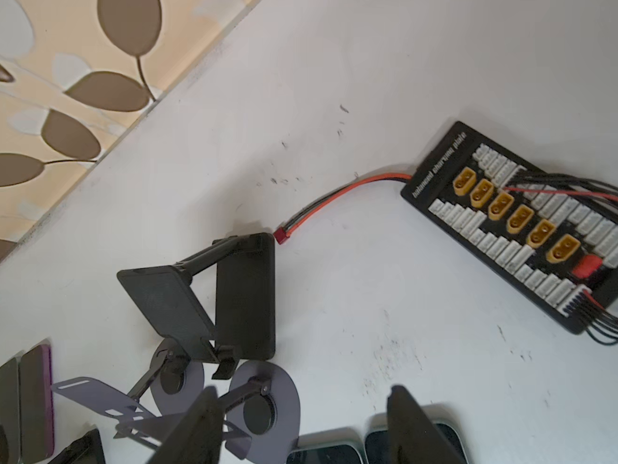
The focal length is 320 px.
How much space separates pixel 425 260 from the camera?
0.255 m

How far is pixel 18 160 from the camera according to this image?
454mm

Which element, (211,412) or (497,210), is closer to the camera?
(211,412)

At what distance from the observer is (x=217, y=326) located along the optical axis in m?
0.334

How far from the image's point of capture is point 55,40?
36.7cm

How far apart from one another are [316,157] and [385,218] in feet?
0.304

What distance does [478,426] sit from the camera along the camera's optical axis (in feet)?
0.736

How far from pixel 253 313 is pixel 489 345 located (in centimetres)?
20.1

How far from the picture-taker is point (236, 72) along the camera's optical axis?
0.392 metres

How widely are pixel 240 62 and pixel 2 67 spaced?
28.1 cm

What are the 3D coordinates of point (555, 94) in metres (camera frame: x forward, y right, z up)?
(0.231, 0.178, 0.092)

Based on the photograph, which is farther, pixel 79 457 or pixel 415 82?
pixel 79 457

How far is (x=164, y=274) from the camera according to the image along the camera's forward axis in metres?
0.223

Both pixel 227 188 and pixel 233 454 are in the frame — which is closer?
pixel 233 454

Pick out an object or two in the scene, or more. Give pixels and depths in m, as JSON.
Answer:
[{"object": "black charging board", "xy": [537, 227], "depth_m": 0.212}]

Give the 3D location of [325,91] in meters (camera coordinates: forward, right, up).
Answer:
(0.324, 0.017, 0.135)

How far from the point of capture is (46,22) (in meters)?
0.351

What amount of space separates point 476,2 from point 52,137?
551mm
